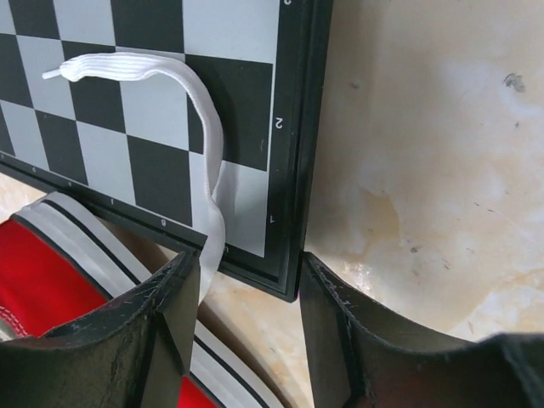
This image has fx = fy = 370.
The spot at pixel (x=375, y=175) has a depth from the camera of 132 millimetres.
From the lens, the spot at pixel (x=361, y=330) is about 72 millimetres away.
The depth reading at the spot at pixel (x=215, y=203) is 144 millimetres.
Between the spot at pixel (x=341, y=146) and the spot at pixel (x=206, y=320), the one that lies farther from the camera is the spot at pixel (x=206, y=320).
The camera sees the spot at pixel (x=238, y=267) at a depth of 154 millimetres.
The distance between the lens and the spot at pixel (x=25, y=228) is 181 millimetres.
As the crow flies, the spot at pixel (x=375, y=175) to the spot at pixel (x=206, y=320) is 137 millimetres.
